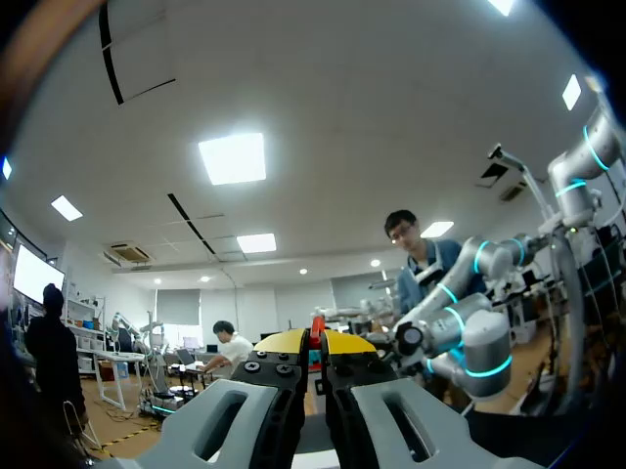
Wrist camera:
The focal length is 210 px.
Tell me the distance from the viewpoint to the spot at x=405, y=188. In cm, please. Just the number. 261.1
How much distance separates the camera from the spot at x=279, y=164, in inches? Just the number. 76.8
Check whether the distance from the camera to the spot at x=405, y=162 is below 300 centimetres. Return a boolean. true
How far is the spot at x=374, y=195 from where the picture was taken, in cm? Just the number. 270.6
